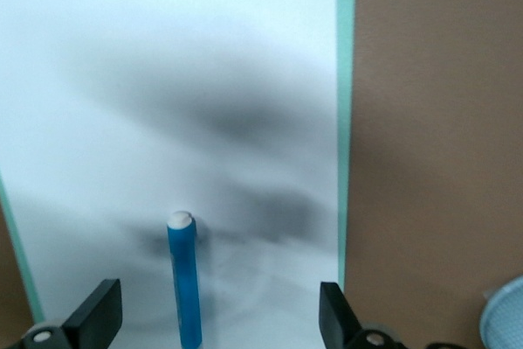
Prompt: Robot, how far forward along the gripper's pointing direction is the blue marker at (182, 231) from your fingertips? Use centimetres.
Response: 4.5 centimetres in the pointing direction.

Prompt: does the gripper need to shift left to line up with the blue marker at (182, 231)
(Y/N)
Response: Y

